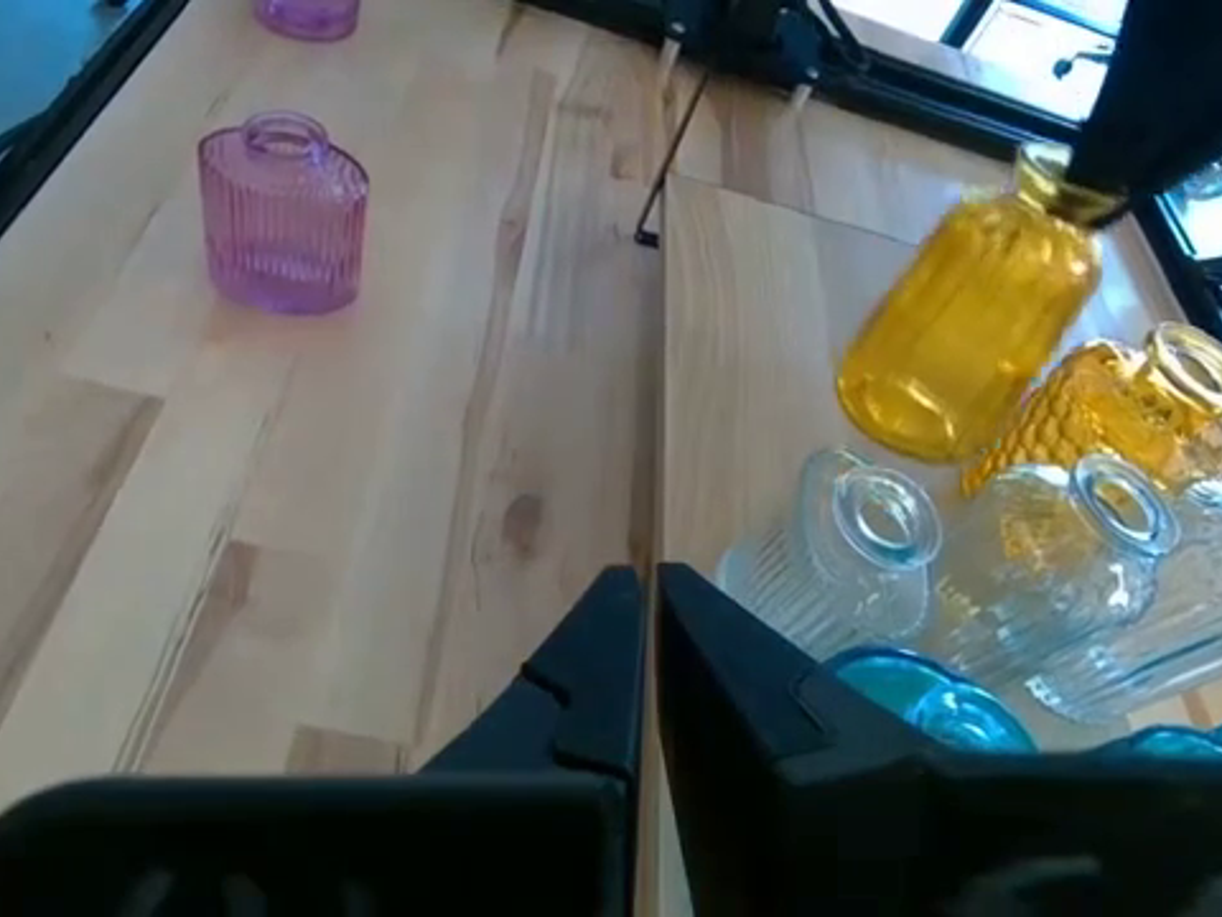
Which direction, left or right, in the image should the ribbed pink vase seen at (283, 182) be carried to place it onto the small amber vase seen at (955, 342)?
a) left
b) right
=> b
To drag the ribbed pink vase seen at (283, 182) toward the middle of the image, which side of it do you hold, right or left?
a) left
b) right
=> b
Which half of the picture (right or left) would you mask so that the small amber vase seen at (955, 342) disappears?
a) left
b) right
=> b
